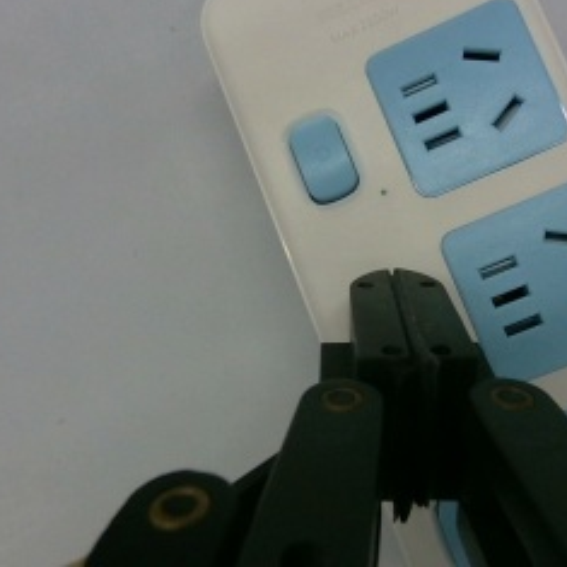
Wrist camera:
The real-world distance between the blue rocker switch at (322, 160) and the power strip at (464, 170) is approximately 30 millimeters.
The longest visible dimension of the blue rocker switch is 18 millimeters.
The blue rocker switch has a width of 11 millimeters.
